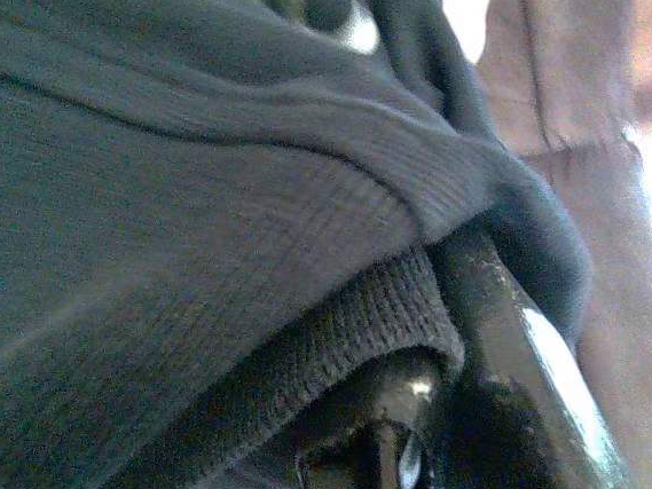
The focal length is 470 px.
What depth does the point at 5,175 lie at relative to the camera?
7.0 centimetres

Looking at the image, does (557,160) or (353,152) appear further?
(557,160)

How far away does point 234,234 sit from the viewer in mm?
58

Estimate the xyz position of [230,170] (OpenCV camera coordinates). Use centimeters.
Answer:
(-1.3, -1.0, 6.3)

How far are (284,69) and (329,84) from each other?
0.034 ft

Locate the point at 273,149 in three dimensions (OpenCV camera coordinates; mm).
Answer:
(-7, -13, 64)

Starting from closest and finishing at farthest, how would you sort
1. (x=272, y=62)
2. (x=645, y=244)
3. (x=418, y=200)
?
(x=418, y=200), (x=272, y=62), (x=645, y=244)

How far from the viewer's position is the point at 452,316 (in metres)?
0.062

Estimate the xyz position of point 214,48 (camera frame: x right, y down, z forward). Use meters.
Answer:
(-0.019, -0.034, 0.080)

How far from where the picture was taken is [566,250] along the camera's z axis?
7.7 cm

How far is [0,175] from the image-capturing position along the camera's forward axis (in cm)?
7.0

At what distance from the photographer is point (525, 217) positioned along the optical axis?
7.3 cm

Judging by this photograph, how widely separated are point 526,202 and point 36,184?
0.074m

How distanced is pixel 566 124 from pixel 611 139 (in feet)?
0.273

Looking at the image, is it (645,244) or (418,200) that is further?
(645,244)

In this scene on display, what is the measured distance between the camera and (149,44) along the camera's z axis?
7.8 centimetres

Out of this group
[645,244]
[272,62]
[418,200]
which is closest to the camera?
[418,200]

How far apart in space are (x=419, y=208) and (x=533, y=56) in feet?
3.078

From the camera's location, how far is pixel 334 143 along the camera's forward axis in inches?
2.43

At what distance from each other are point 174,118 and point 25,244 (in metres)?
0.028

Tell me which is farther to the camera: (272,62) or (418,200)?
(272,62)

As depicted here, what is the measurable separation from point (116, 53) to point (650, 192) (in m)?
0.975

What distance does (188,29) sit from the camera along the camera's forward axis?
0.262ft
